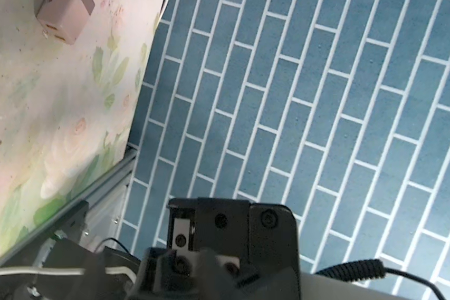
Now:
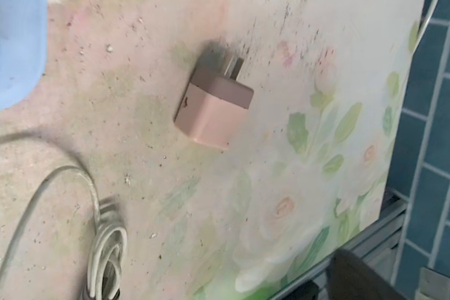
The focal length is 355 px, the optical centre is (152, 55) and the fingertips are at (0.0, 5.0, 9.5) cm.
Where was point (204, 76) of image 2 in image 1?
out of view
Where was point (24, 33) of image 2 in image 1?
out of view
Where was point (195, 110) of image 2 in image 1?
[59, 5]
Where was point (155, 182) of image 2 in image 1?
[13, 64]
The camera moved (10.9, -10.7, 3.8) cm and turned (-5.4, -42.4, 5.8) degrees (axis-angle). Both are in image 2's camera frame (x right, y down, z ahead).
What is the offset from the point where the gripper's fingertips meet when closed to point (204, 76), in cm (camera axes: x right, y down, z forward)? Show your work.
Same point in image 1: out of view, so can't triangulate
Depth ≈ 24.1 cm
Right of the camera = (x - centre x) · depth / focal length = (204 - 152) · 24.1 / 355 = 3.5 cm
Down from the camera = (y - centre y) · depth / focal length = (76 - 55) · 24.1 / 355 = 1.4 cm
Offset = (right, down, depth) - fingertips = (3.5, 1.4, 24.1) - (0.0, 5.0, 9.5) = (3.5, -3.6, 14.6) cm
Would closing now pinch that exact spot? no
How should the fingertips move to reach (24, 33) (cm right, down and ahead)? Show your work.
Same point in image 1: out of view, so can't triangulate
Depth ≈ 15.1 cm
Right of the camera = (x - centre x) · depth / focal length = (24 - 152) · 15.1 / 355 = -5.4 cm
Down from the camera = (y - centre y) · depth / focal length = (33 - 55) · 15.1 / 355 = -0.9 cm
Offset = (right, down, depth) - fingertips = (-5.4, -0.9, 15.1) - (0.0, 5.0, 9.5) = (-5.4, -5.9, 5.6) cm
Would closing now pinch that exact spot? no
